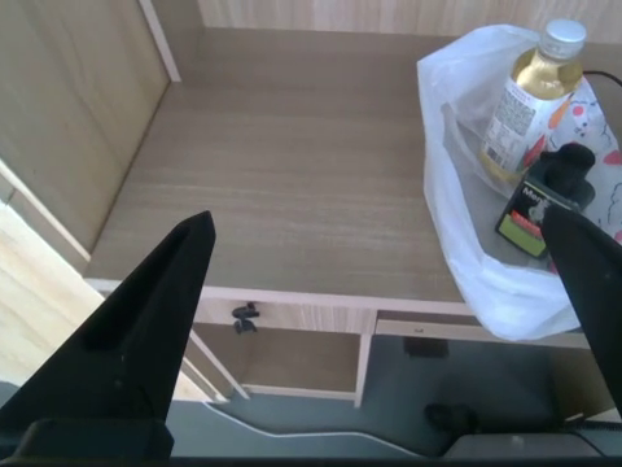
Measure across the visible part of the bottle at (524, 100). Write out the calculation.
Actual size ≈ 6.6 cm
Edge pixels: (503, 90), (560, 117)
Apparent size = √((560 - 503)² + (117 - 90)²) = 63 px
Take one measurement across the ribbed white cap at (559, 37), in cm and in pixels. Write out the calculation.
Actual size ≈ 3.6 cm
Edge pixels: (544, 32), (582, 46)
Apparent size = √((582 - 544)² + (46 - 32)²) = 40 px
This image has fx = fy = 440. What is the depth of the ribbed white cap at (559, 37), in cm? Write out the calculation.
Distance = focal length × actual size / apparent size = 440 × 3.6 / 40 = 39.6 cm
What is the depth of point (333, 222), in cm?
49.1
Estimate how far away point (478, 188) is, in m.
0.510
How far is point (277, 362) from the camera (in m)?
0.996
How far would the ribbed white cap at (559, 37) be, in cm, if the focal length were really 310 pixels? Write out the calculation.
Distance = focal length × actual size / apparent size = 310 × 3.6 / 40 = 27.9 cm
